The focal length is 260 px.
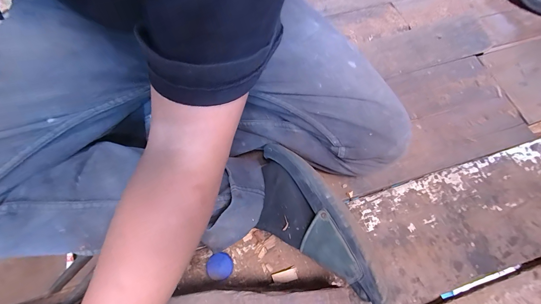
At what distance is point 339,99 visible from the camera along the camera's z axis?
34.3 centimetres

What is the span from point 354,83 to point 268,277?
30.8 centimetres

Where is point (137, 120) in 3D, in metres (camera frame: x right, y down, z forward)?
(-0.225, -0.053, 0.434)

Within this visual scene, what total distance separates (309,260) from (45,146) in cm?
38.4

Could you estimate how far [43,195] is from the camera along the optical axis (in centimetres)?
29.1

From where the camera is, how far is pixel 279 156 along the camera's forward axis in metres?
0.39

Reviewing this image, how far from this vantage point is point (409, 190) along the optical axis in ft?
1.47

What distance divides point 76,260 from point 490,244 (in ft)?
2.10

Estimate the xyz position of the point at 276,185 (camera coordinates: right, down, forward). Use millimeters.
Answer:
(10, 50, 379)

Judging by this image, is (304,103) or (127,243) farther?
(304,103)

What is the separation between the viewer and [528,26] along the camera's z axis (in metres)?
0.63

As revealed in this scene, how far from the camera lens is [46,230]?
30.0 cm

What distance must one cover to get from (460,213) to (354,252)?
0.25m

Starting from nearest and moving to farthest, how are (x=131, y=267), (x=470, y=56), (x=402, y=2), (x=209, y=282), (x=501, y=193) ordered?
1. (x=131, y=267)
2. (x=209, y=282)
3. (x=501, y=193)
4. (x=470, y=56)
5. (x=402, y=2)

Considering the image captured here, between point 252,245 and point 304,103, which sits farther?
point 252,245

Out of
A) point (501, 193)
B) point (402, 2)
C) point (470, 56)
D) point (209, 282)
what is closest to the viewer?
point (209, 282)

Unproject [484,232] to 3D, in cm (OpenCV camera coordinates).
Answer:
(34.8, 13.1, 41.9)

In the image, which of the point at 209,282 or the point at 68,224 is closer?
the point at 68,224

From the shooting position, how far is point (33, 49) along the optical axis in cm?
32.1

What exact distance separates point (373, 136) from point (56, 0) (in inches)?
17.48

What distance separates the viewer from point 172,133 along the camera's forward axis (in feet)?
0.62

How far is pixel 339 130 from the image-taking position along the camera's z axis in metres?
0.35

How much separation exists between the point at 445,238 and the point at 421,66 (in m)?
0.35
